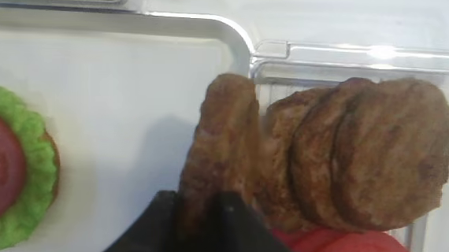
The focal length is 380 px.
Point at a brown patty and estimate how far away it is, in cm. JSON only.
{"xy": [390, 163], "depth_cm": 22.2}
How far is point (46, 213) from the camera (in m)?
0.294
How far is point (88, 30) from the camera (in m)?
0.276
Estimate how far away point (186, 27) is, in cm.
26.2
